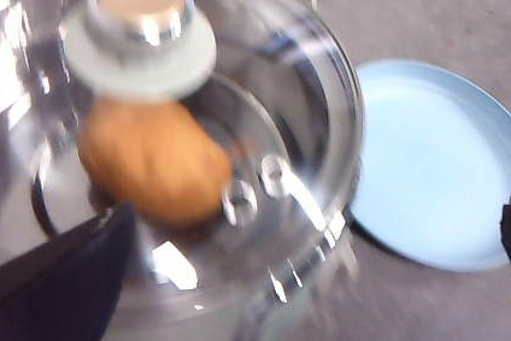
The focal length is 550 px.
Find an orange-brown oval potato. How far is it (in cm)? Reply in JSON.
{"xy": [147, 153], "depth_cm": 30.4}
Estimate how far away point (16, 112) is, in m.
0.312
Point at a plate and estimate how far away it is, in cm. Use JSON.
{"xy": [447, 154], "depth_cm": 48.9}
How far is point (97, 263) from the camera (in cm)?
9.7
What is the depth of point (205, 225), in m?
0.320
